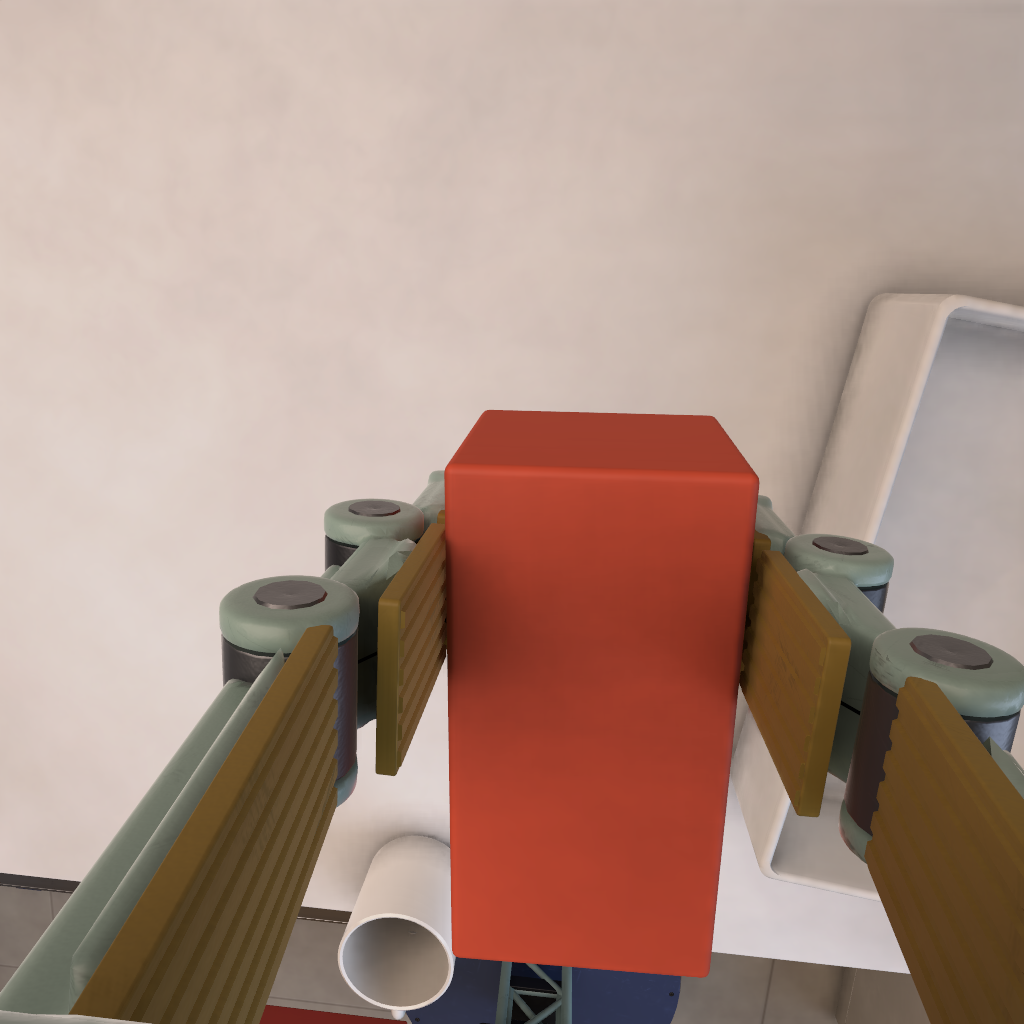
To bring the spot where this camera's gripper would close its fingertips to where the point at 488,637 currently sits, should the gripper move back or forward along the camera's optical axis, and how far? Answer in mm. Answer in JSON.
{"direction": "back", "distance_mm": 29}

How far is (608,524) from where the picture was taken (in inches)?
6.30

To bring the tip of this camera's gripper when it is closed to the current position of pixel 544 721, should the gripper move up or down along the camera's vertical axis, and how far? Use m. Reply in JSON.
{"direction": "down", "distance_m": 0.030}

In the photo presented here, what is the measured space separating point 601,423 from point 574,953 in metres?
0.123

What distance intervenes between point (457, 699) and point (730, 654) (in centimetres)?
5.7

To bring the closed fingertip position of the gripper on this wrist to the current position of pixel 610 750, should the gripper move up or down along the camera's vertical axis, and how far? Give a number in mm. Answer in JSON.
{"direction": "down", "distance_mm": 36}

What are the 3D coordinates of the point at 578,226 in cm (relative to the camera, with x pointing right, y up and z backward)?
(5.0, 21.3, -62.3)

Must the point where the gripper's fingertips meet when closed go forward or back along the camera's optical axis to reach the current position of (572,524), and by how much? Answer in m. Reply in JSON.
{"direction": "back", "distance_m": 0.038}

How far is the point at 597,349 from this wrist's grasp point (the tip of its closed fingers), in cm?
47.0

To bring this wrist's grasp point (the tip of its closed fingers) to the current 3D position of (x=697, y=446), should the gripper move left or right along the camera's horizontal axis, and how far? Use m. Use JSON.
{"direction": "right", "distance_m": 0.020}

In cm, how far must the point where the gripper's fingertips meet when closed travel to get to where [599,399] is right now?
47.0

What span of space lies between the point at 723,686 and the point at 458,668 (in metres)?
0.054

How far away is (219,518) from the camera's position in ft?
2.313

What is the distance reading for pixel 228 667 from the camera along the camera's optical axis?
0.124 m

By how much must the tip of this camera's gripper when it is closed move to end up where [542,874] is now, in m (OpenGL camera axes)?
(-0.013, -0.067, 0.013)

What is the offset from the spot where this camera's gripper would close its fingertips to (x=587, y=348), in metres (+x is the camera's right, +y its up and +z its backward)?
(0.039, 0.140, -0.447)

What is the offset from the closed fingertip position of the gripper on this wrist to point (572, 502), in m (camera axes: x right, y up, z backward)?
(-0.008, 0.016, 0.039)

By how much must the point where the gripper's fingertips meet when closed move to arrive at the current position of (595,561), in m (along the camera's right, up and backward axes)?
(-0.003, 0.004, 0.036)

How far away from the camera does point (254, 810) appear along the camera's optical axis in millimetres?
85

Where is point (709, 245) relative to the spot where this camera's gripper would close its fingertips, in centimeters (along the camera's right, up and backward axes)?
(12.7, 21.2, -42.1)
